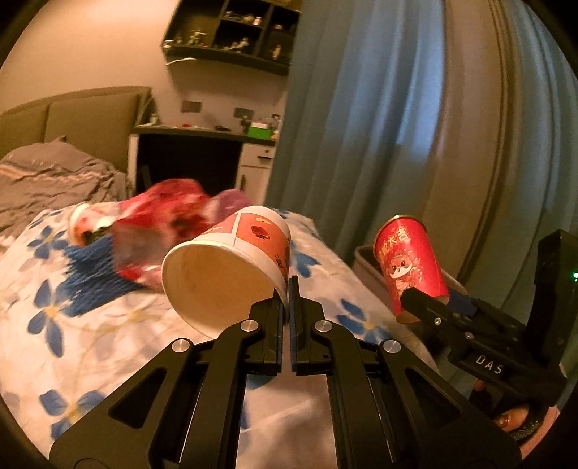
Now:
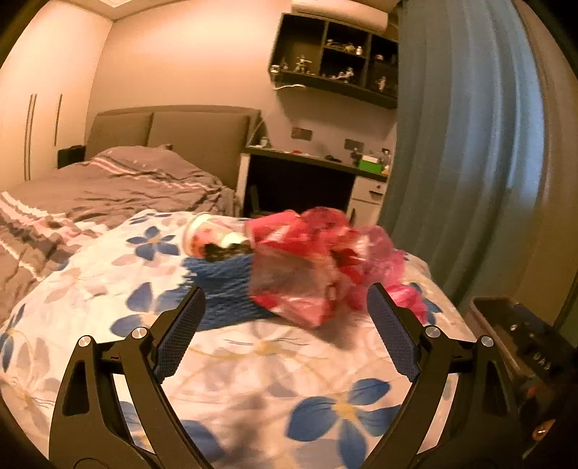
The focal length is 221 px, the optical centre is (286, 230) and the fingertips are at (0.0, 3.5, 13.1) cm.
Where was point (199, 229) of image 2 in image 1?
[78, 220]
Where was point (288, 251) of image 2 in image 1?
[137, 225]
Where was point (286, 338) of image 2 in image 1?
[153, 305]
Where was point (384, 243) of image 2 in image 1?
[244, 203]
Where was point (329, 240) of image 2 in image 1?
[179, 209]
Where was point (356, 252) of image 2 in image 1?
[203, 217]
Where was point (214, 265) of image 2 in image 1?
[86, 249]
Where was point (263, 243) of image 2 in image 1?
[117, 221]
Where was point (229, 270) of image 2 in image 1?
[97, 251]
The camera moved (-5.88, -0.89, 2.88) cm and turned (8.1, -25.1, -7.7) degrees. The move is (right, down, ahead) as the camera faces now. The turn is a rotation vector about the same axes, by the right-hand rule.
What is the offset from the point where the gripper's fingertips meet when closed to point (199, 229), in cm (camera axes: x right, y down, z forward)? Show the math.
In image 1: (78, 220)
Lens distortion: too large to triangulate
Depth ≈ 27.9 cm
Right of the camera ≈ -11.7 cm
Down from the camera ≈ 0.0 cm
From the fingertips = (right, down, depth) - fingertips = (-11.7, 0.0, 27.9) - (0.0, 3.5, 13.1) = (-11.7, -3.5, 14.8) cm
Is that point where the fingertips would close? no
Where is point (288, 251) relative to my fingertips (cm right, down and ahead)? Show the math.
In image 1: (137, 225)
Lens distortion: too large to triangulate
Depth ≈ 19.8 cm
Right of the camera = (x - centre x) · depth / focal length = (288 - 286) · 19.8 / 221 = 0.2 cm
Down from the camera = (y - centre y) · depth / focal length = (251 - 230) · 19.8 / 221 = 1.9 cm
From the fingertips = (right, down, depth) - fingertips = (0.2, 1.9, 19.8) - (0.0, 3.5, 13.1) = (0.2, -1.6, 6.7) cm
Is that point where the fingertips would close? no
